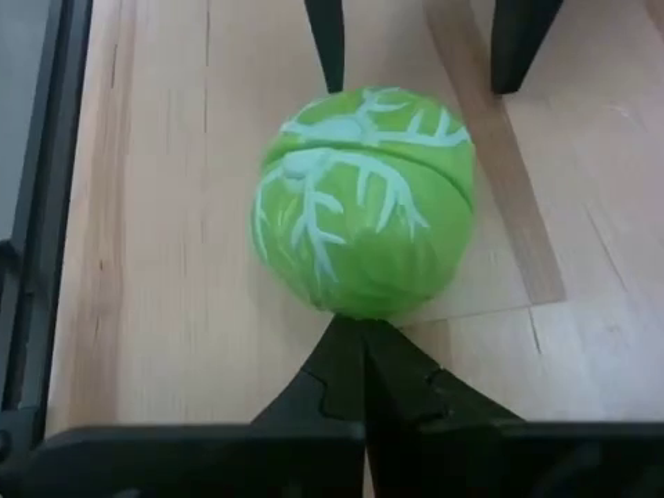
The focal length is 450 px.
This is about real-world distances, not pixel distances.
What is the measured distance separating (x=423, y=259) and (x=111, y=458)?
2.29 inches

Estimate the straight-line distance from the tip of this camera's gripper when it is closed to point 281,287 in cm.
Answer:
2.3

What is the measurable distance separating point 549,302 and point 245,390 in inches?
2.94

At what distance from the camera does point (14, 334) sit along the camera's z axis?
126 millimetres

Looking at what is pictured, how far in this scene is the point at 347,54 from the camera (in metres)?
0.141

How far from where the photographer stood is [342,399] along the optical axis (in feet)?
0.210

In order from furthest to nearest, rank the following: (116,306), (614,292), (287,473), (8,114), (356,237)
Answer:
(8,114) → (116,306) → (614,292) → (356,237) → (287,473)

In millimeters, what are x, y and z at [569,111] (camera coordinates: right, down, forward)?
(62, -36, 119)

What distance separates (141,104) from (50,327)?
0.078 metres

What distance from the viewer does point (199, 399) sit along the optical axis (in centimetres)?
11.1

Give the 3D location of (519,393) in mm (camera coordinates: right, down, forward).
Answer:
(41, 31, 98)

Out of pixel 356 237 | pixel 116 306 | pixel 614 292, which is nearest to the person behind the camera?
pixel 356 237

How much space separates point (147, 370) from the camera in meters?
0.117

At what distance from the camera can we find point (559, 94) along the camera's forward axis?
0.399ft

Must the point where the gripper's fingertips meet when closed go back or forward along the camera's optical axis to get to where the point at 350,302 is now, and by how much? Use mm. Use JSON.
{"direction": "back", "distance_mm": 25}

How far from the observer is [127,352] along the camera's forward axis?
0.120 metres

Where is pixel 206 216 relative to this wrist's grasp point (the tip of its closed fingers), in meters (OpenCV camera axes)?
(-0.043, -0.029, 0.020)

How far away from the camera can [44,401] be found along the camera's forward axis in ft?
0.391

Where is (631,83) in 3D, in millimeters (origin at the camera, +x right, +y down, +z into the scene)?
(78, -43, 119)

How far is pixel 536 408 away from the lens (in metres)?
0.097

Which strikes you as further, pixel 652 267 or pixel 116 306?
pixel 116 306

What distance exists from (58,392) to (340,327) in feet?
0.276

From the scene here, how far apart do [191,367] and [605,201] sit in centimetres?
11.0

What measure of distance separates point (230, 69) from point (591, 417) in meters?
0.140

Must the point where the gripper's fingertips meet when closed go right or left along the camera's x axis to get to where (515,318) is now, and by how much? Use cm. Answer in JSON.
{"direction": "right", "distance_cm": 3.6}

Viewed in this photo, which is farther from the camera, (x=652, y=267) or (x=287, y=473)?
(x=652, y=267)

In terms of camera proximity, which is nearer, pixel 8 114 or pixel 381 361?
pixel 381 361
